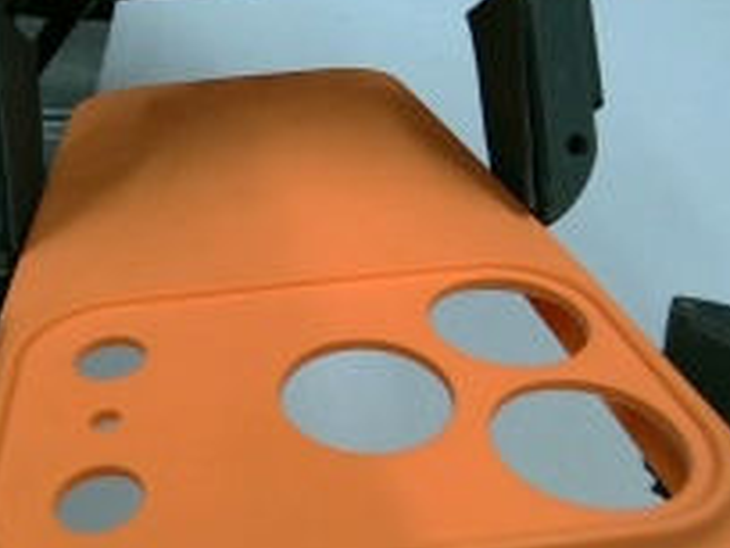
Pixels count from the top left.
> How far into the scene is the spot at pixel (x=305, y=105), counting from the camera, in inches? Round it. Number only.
6
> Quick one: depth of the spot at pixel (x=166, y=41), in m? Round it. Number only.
0.37
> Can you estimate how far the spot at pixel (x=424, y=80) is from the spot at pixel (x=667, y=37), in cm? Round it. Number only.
14
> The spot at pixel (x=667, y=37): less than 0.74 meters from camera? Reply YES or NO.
YES.
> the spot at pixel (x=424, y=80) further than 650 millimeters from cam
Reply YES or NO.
NO.
